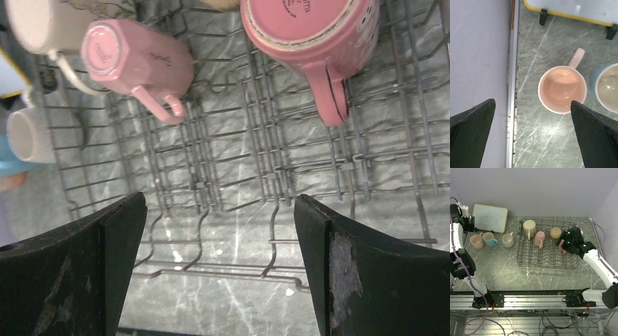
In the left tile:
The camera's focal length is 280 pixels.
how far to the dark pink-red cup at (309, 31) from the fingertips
116 mm.
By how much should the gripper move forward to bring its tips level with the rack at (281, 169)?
120 mm.
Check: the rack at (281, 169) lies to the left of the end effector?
No.
